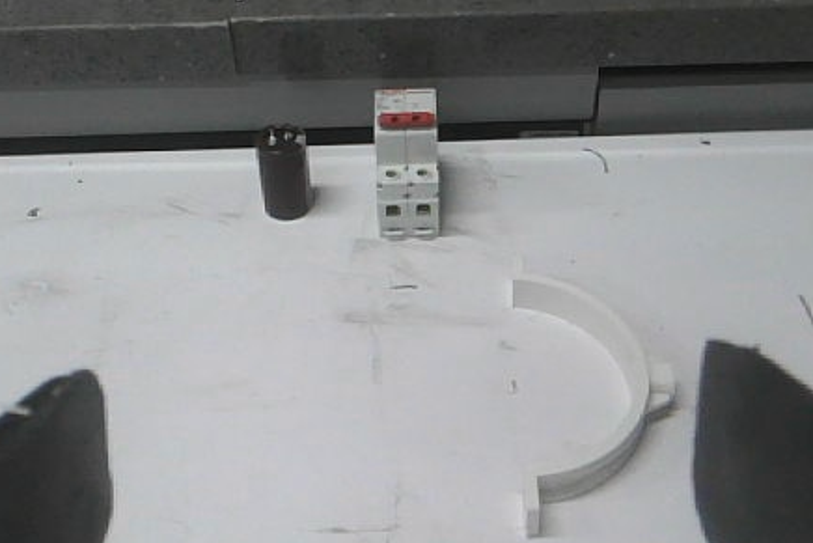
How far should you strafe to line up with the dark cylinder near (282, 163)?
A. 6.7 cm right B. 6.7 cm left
B. 6.7 cm left
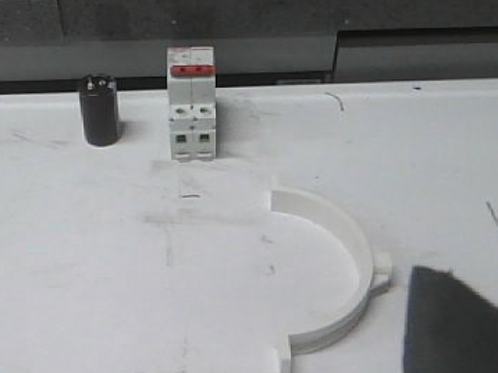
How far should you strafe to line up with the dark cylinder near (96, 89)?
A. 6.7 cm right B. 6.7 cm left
B. 6.7 cm left
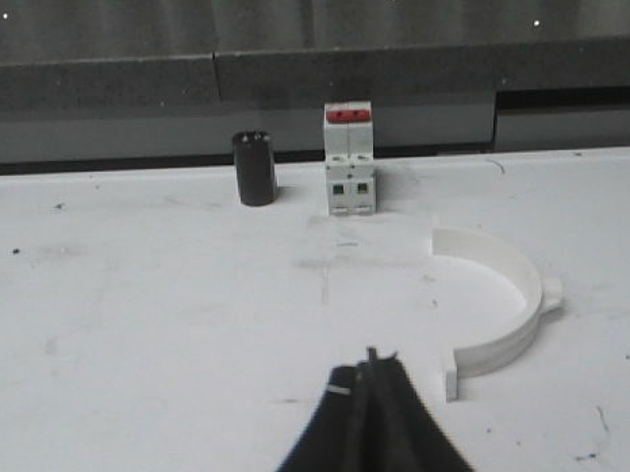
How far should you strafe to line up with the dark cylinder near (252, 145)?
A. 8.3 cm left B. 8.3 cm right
A. 8.3 cm left
